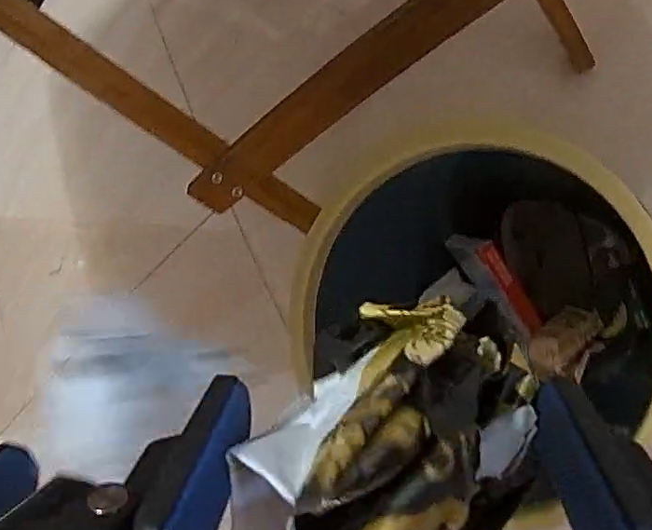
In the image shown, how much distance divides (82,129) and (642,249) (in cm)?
96.0

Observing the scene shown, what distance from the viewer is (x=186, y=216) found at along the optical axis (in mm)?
790

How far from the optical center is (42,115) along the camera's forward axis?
1057 mm

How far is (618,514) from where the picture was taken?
0.074m

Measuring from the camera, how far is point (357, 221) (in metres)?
0.364

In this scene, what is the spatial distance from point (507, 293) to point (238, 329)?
41.4 cm

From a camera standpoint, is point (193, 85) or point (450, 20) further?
point (193, 85)

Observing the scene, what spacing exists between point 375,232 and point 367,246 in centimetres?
1.2

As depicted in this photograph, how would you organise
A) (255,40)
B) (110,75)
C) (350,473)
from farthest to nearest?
(255,40) → (110,75) → (350,473)

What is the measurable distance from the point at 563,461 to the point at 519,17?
531mm

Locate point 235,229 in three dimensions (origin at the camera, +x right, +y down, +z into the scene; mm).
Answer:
(-119, -45, 737)

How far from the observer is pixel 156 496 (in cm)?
8.5

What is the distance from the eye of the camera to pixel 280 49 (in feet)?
2.276

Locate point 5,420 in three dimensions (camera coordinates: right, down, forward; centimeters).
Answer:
(-81.0, 39.1, 122.9)

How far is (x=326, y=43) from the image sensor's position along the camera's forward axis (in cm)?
65.5

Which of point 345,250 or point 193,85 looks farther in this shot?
point 193,85

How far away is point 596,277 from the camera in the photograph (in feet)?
1.417

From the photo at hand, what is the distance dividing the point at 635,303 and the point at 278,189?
0.358 metres

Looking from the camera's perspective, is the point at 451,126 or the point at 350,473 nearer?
the point at 350,473

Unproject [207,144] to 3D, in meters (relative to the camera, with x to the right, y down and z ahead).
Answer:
(-0.115, -0.113, 0.530)

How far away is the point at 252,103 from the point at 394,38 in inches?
13.09

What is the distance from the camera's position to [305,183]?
663 mm

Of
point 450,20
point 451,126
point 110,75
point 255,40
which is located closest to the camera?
point 451,126
